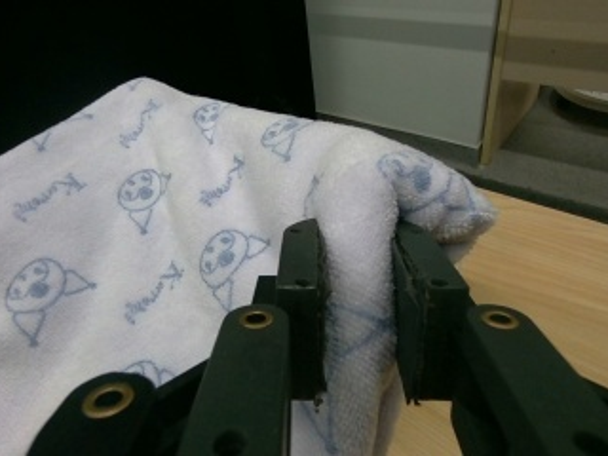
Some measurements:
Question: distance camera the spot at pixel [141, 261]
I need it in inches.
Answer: ~5.7 inches.

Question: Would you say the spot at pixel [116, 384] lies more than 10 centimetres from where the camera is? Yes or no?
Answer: No.

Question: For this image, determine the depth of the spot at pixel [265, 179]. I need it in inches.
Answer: ~4.9 inches.

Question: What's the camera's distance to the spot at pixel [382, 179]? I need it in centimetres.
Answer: ~8.8 centimetres.

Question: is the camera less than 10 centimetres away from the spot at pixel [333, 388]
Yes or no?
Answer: Yes.

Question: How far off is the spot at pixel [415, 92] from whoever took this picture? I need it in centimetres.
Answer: ~142.9 centimetres.

